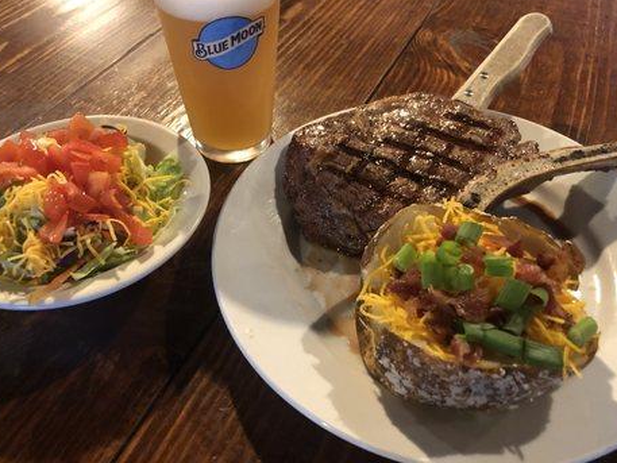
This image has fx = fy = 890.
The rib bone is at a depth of 536 millimetres.
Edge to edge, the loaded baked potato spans 97 millimetres.
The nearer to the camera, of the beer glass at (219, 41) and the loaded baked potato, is the loaded baked potato.
